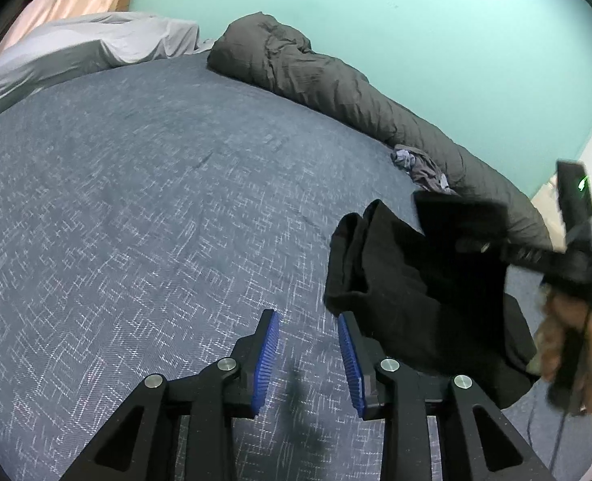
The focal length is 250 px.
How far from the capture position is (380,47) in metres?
0.752

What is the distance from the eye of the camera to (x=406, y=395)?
0.057 metres

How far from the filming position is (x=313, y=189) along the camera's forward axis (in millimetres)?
355

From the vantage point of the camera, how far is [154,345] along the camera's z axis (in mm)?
133

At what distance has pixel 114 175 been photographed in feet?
0.681

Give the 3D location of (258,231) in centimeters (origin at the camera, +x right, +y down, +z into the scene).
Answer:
(-3.8, -0.9, 24.9)

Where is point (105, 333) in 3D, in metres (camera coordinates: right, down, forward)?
(-0.127, 0.059, 0.120)

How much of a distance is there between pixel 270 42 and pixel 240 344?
2.677ft

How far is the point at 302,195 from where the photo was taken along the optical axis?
32.6cm

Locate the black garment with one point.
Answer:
(391,294)

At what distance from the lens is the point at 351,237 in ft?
0.913

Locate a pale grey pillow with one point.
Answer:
[84,51]

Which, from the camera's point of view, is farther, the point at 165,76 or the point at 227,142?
the point at 165,76

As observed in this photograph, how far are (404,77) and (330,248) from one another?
972mm

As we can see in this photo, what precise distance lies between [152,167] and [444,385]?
12.27 inches

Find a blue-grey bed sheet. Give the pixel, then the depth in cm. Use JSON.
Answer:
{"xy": [145, 217], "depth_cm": 19.6}

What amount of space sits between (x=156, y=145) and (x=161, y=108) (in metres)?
0.148

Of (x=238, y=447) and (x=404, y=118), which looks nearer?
(x=238, y=447)

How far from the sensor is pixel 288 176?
0.349 m

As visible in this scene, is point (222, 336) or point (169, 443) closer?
point (169, 443)

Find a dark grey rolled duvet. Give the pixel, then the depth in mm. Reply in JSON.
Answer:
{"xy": [326, 84], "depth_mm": 611}

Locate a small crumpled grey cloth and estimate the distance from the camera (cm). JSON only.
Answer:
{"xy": [424, 168], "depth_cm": 61.4}
